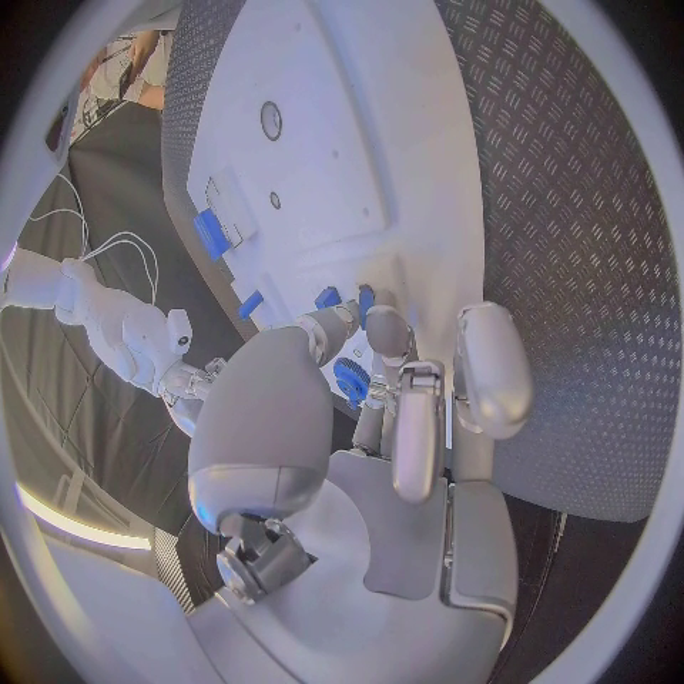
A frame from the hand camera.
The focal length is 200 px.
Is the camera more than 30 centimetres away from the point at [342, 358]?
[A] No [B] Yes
[A] No
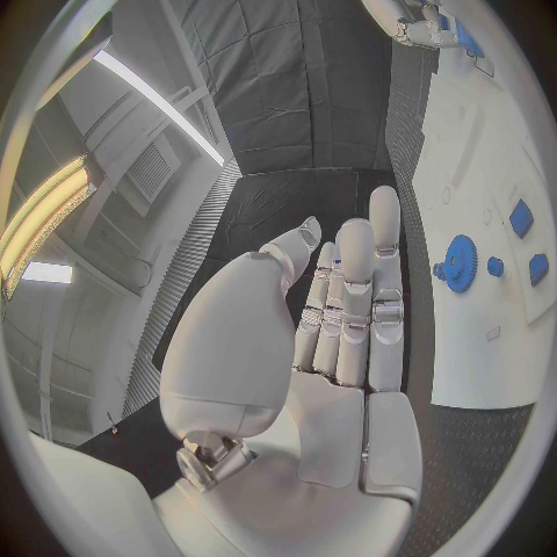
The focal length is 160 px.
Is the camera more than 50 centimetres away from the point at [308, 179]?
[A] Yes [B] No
[A] Yes
